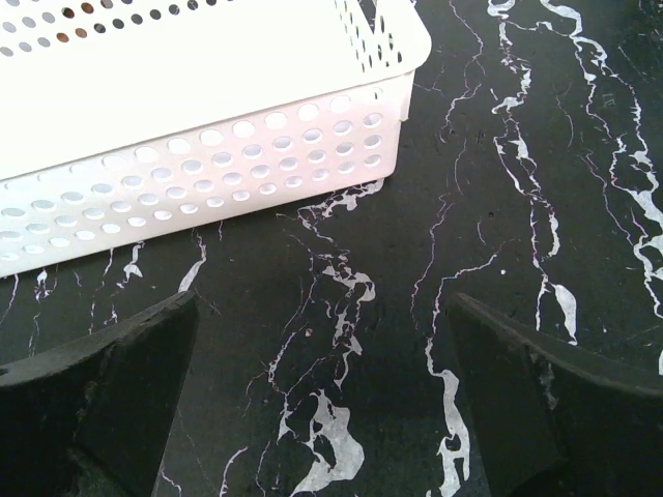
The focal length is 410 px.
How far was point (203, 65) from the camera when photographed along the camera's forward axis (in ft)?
0.979

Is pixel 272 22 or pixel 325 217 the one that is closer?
pixel 325 217

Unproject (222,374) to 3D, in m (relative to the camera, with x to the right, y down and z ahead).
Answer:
(-0.051, 0.061, 0.203)

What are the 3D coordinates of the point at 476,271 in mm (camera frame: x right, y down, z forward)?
(80, 10, 212)

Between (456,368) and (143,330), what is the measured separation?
5.63 inches

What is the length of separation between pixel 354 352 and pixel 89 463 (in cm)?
13.4

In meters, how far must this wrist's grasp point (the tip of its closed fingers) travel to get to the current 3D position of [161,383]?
0.060

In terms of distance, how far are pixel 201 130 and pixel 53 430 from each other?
134mm

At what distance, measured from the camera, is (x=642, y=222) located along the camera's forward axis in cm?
21.4

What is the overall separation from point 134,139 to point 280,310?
0.107m

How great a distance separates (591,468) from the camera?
7.0cm

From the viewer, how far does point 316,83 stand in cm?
28.1

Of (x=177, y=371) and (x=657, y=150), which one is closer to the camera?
(x=177, y=371)

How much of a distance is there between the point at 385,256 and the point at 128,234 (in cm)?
14.7

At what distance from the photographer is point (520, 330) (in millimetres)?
105

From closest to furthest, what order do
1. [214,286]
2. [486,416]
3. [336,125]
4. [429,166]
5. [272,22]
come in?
1. [486,416]
2. [336,125]
3. [214,286]
4. [429,166]
5. [272,22]

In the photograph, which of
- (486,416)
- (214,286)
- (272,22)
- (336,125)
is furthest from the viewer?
(272,22)

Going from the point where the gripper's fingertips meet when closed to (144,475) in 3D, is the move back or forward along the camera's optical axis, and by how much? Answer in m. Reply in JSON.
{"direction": "back", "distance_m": 0.041}

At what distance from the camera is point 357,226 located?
9.19 inches

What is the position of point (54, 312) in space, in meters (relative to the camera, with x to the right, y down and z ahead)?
(-0.154, 0.034, 0.230)

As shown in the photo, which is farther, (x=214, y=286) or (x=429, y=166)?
(x=429, y=166)

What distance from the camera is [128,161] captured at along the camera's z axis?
183 mm

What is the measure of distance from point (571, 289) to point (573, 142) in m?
0.098

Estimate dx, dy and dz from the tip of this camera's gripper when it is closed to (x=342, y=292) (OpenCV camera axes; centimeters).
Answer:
(1.1, 0.3, 6.6)

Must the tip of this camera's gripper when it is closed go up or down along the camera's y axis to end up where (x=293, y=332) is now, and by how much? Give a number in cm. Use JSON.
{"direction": "down", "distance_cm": 2.3}

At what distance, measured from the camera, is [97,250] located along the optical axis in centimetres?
23.8

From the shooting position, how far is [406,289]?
0.212 meters
